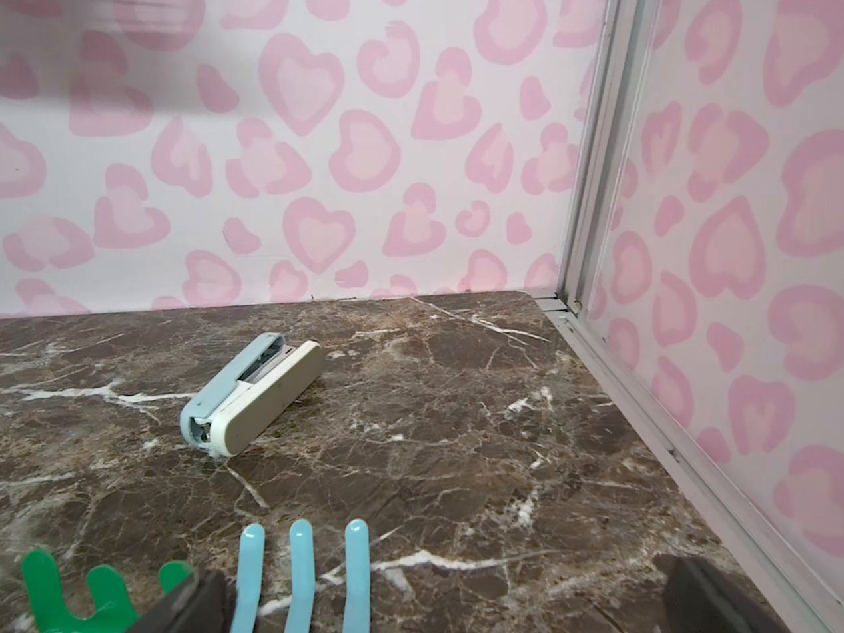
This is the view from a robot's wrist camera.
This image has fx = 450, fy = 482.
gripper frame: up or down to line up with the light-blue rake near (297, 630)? down
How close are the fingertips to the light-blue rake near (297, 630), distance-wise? 14.2 centimeters
